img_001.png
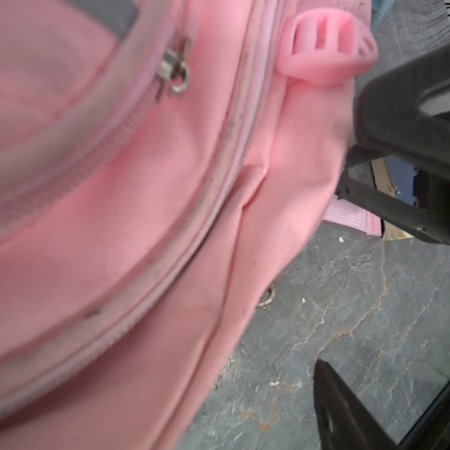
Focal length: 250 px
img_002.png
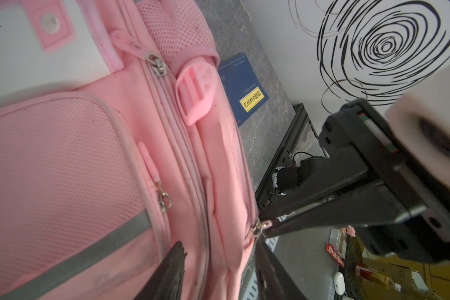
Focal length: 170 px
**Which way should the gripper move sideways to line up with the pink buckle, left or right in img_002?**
left

